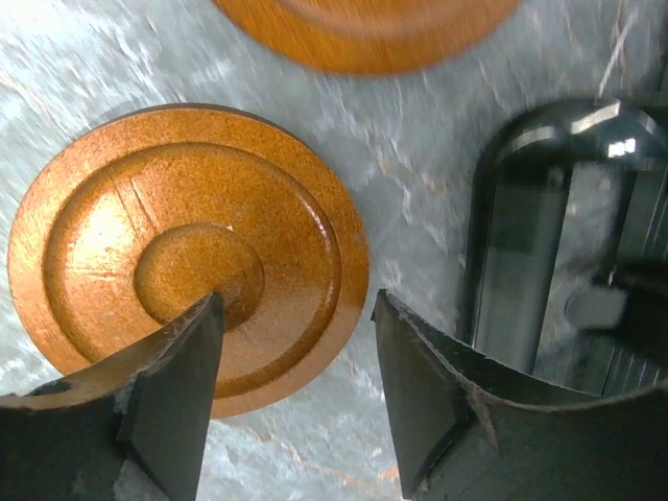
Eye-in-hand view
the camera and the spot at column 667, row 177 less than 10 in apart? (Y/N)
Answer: Y.
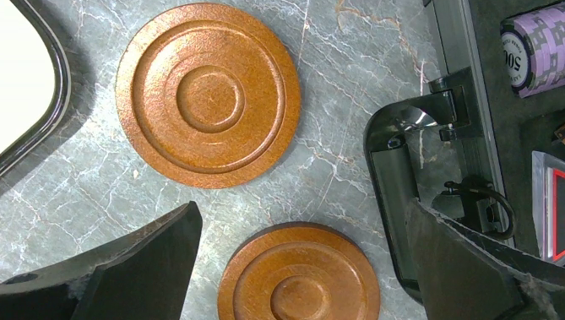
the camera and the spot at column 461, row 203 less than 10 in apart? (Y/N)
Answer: Y.
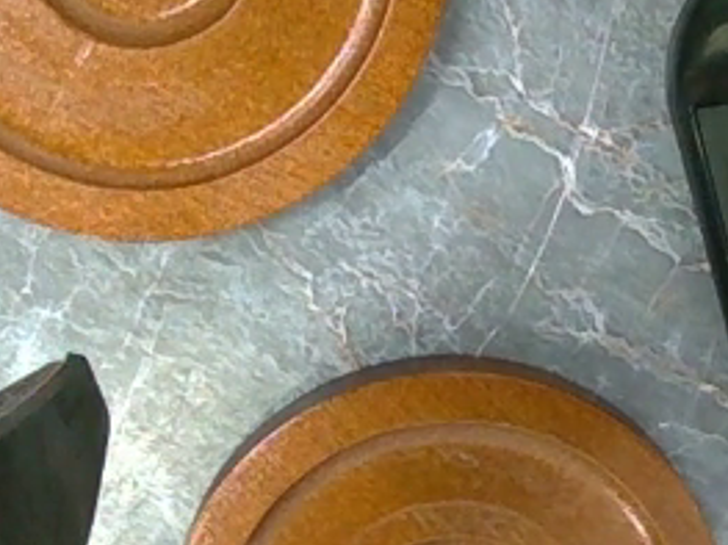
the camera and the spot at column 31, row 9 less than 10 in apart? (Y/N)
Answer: Y.
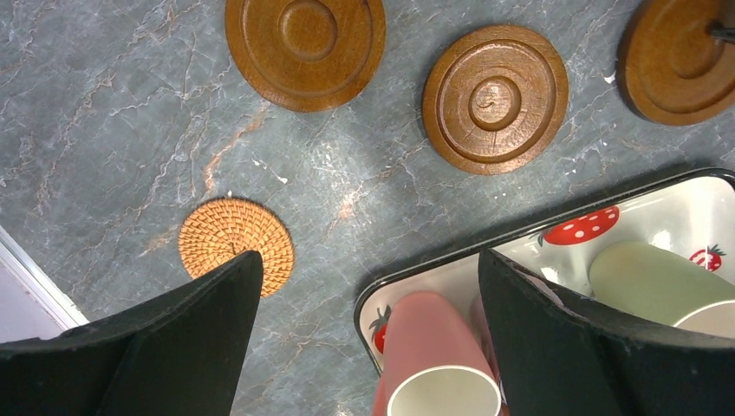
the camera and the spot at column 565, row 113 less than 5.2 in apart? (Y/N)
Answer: N.
